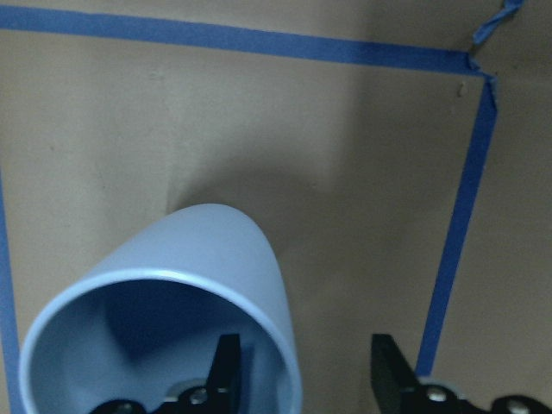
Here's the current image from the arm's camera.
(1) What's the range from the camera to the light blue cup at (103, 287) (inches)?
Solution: 6.0
